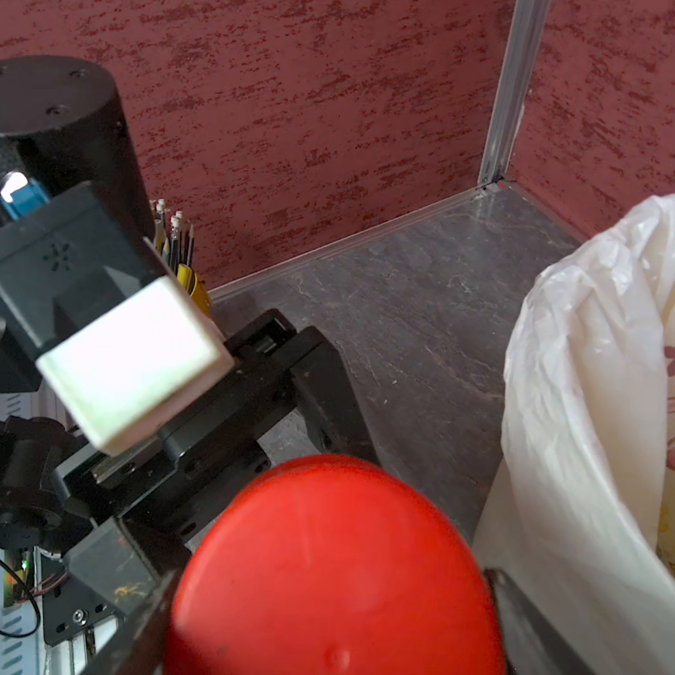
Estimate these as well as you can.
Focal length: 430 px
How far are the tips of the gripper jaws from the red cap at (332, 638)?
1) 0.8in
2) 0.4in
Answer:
1) 0.8in
